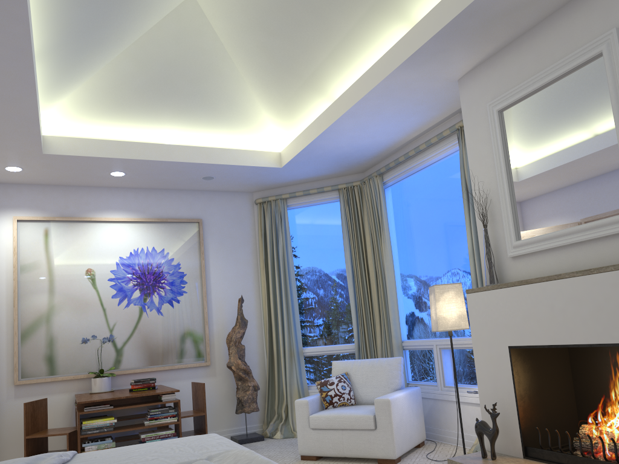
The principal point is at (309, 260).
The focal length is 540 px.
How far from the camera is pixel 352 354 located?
17.1ft

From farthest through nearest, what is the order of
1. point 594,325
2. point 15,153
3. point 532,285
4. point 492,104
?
point 15,153 > point 492,104 > point 532,285 > point 594,325

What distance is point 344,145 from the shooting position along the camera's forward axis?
454cm

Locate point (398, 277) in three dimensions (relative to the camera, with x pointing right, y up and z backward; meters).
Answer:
(0.83, -0.16, -4.97)

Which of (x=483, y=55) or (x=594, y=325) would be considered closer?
(x=594, y=325)

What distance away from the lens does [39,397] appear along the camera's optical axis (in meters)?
4.60

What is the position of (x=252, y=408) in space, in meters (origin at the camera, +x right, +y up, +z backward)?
(-0.54, -1.38, -5.02)

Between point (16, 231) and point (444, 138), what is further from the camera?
point (16, 231)

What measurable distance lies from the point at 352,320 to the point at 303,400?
1.25 meters

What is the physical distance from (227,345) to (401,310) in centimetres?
169

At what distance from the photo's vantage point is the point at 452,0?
9.15ft

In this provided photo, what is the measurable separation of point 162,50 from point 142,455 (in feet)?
10.1

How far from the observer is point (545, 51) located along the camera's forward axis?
287 cm

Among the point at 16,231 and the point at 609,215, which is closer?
the point at 609,215

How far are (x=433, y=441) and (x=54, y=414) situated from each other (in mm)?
3219

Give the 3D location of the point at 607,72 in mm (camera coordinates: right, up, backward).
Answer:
(1393, 880, -2505)

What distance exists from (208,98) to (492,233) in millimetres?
2608

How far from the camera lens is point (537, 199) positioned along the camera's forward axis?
2.92 metres

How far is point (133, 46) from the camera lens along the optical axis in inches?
156

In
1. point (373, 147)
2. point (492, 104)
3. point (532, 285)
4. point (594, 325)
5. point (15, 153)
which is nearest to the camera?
point (594, 325)

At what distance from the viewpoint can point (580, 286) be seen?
8.48 ft

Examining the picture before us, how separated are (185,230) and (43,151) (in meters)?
1.55

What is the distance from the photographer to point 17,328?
15.0 ft
